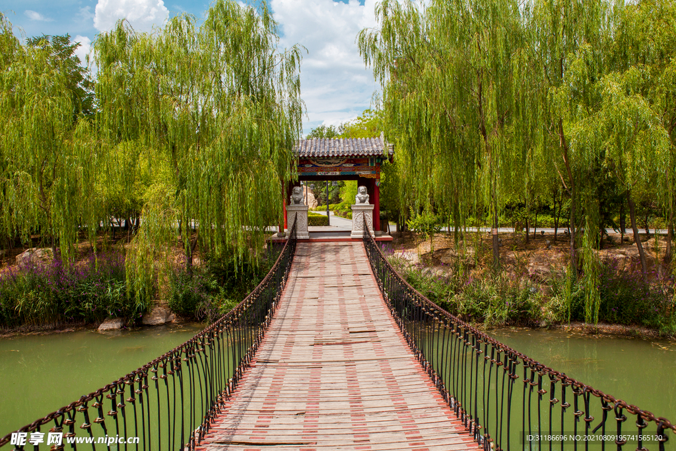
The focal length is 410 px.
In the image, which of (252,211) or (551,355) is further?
(252,211)

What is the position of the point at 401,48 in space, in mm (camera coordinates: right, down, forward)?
(1631, -4577, 10680)

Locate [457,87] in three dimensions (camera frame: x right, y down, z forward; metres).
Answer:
(2.88, -3.34, 9.98)

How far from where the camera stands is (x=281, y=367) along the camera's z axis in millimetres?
5270

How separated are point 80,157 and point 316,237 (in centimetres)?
681

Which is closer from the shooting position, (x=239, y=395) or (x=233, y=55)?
(x=239, y=395)

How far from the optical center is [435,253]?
12.1 m

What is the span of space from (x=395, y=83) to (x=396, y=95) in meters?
0.35

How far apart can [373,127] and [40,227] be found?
51.4 ft

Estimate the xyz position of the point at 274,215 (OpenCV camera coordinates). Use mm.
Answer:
(-1605, -252, 10508)

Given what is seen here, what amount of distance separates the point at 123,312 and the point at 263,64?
7314mm

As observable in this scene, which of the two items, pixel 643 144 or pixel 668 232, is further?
pixel 668 232

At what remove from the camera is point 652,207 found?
39.8 ft

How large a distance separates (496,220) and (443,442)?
26.4ft

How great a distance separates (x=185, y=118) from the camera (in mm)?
10242

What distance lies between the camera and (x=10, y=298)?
31.0 ft

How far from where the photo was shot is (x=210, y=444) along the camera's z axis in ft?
11.7

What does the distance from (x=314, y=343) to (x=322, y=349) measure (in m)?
0.26

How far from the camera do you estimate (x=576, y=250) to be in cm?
1008

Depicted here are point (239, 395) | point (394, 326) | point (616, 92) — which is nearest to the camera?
point (239, 395)

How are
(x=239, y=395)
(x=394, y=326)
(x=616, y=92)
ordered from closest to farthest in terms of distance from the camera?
1. (x=239, y=395)
2. (x=394, y=326)
3. (x=616, y=92)

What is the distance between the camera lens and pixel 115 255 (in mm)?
10914

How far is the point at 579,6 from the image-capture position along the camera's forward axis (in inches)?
356
